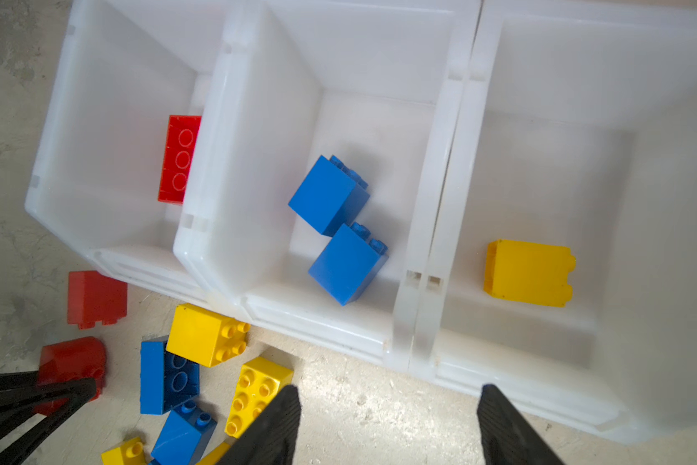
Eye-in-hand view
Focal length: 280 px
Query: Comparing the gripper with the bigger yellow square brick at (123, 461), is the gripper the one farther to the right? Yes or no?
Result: Yes.
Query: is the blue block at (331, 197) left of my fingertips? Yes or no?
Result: Yes.
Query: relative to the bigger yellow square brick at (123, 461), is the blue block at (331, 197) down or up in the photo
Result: Up.
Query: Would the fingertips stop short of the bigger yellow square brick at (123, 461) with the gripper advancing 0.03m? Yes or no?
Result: Yes.
